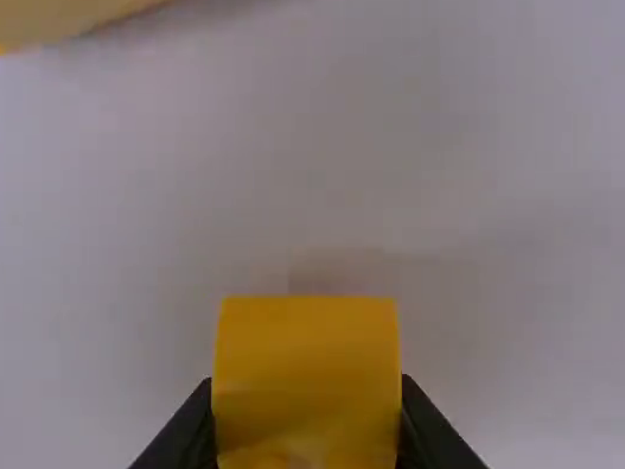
Input: The yellow block at (307, 357) is how far from the camera? Answer in a sentence.
Output: The range from the camera to the yellow block at (307, 357) is 7.9 centimetres.
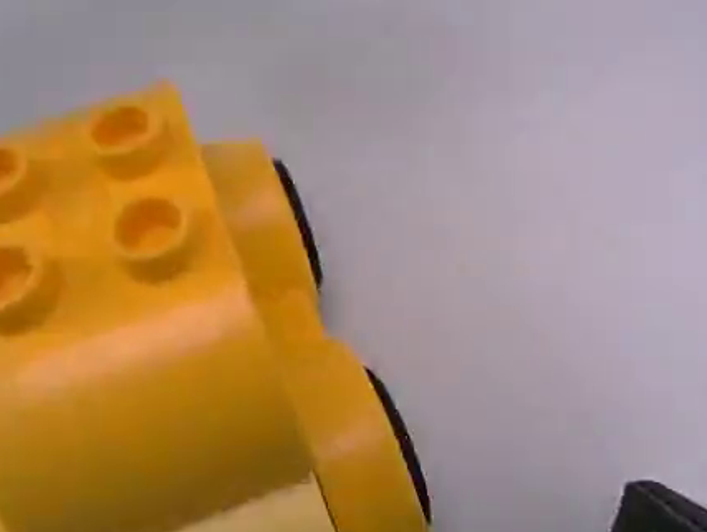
Input: The car at (153, 378) is how far from the camera? Answer in a sentence.
Output: The range from the camera to the car at (153, 378) is 6.7 centimetres.
